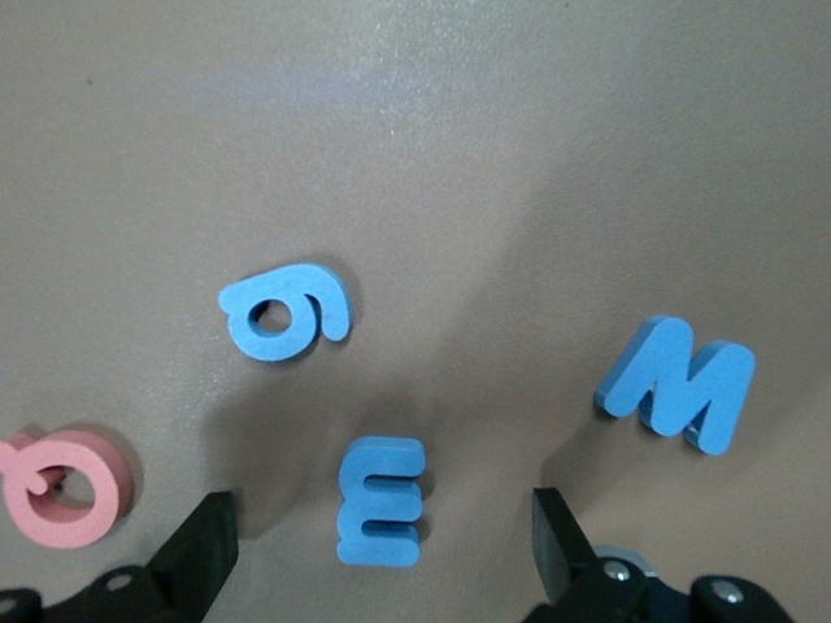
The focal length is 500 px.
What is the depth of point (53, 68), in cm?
13.2
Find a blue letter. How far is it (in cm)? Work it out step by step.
Location: (696, 395)
Edges: (620, 356), (742, 406)
Size in the image = sqrt((742 - 620)^2 + (406 - 356)^2) = 132 px
Physical size: about 3.6 cm
Depth = focal length * physical size / size in the image = 500 * 3.6 / 132 = 13.6 cm
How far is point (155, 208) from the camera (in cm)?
13.7
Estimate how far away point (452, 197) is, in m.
0.137
